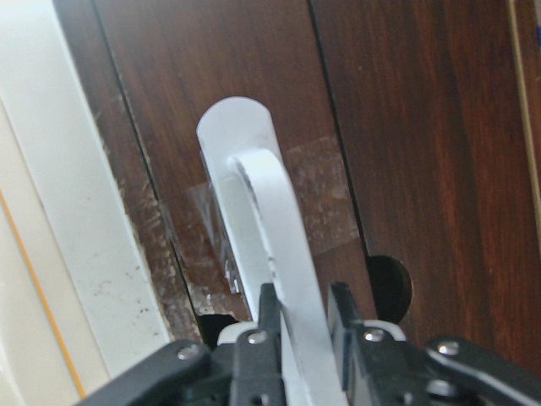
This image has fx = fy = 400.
1. More than 80 millimeters between the camera and the white bar handle at pixel column 254, row 181?
Yes
2. i need the depth for the surface at column 254, row 150
Use mm. Reply in plain English.
The depth of the surface at column 254, row 150 is 153 millimeters.
3. The surface at column 292, row 383 or the surface at column 411, row 282: which one is farther away from the camera? Reply in plain English.
Measured from the camera, the farther of the surface at column 292, row 383 and the surface at column 411, row 282 is the surface at column 411, row 282.
4. What's the length of the vector from the surface at column 5, row 140 to the white bar handle at pixel column 254, row 181? Use mm. Reply in plain English.
The distance of the surface at column 5, row 140 from the white bar handle at pixel column 254, row 181 is about 92 millimeters.
5. Estimate the true distance between the surface at column 358, row 101 and the surface at column 445, row 163. Use mm. Reply in plain English.
The distance from the surface at column 358, row 101 to the surface at column 445, row 163 is 53 millimeters.
